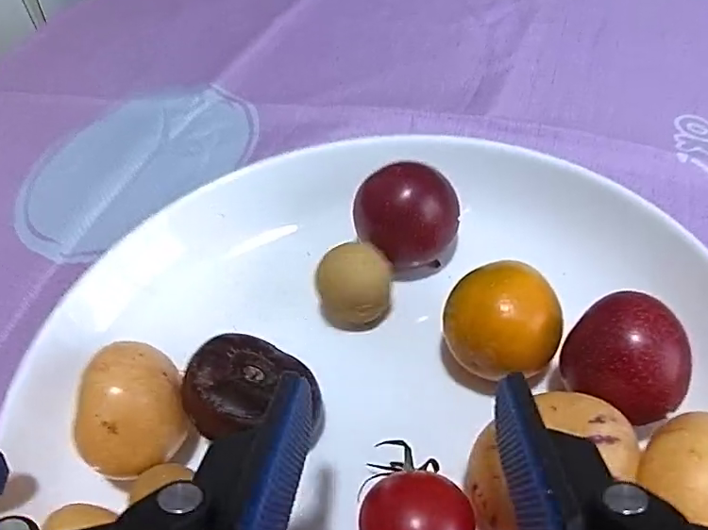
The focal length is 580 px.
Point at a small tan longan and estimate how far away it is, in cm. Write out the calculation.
Position in the image: (354, 278)
Edge pixels: (354, 242), (354, 327)
Size in pixels = 327 - 242 = 85 px
Real size: about 3.1 cm
Depth = focal length * real size / size in pixels = 580 * 3.1 / 85 = 21.2 cm
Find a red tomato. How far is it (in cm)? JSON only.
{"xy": [417, 525], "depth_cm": 13.3}
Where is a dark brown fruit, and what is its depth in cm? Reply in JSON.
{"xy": [233, 372], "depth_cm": 16.5}
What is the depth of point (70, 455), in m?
0.171
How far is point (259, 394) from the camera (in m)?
0.162
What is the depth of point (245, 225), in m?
0.234
